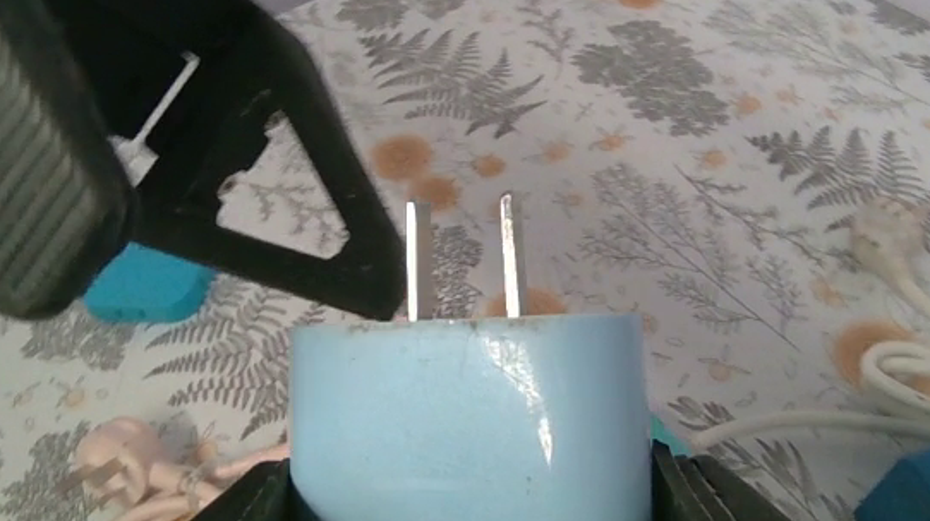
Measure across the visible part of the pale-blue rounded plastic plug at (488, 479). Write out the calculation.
Actual size ≈ 3.9 cm
Endpoints: (294, 482), (654, 478)
Size in the image = √((654 - 294)² + (482 - 478)²) = 360 px
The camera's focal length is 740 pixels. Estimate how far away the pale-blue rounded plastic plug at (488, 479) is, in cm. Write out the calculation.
Depth = focal length × actual size / size in the image = 740 × 3.9 / 360 = 8.0 cm
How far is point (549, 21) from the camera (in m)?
0.553
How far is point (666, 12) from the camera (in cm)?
55.0
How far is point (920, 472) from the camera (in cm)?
25.6
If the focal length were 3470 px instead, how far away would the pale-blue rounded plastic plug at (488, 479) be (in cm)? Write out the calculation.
Depth = focal length × actual size / size in the image = 3470 × 3.9 / 360 = 37.6 cm
